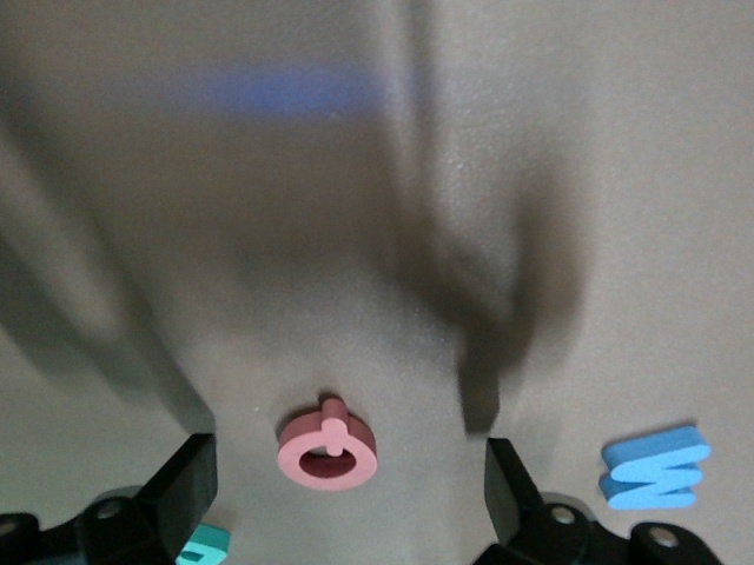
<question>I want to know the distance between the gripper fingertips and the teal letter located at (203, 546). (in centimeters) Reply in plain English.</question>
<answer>Roughly 7.6 centimeters.</answer>
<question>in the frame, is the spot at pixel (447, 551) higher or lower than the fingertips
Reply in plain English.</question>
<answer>The spot at pixel (447, 551) is lower in the frame.</answer>
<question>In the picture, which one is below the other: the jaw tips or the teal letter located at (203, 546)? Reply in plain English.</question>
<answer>The teal letter located at (203, 546) appears below the jaw tips in the picture.</answer>
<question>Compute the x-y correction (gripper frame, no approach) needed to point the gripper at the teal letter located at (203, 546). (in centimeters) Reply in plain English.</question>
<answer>It's 6.1 centimeters to the left and 4.3 centimeters down.</answer>
